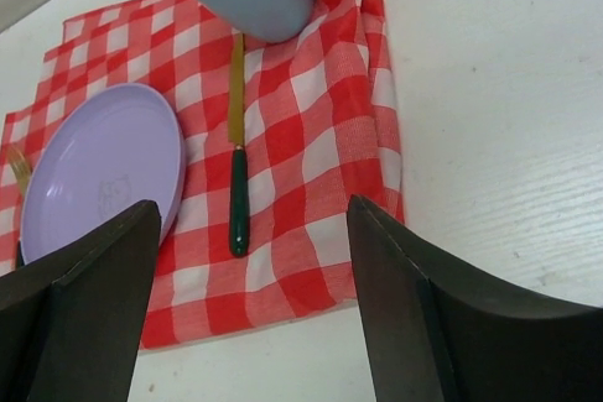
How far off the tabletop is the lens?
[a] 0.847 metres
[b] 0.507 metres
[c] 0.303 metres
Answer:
[c] 0.303 metres
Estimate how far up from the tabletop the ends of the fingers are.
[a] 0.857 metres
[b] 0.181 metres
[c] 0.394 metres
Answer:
[b] 0.181 metres
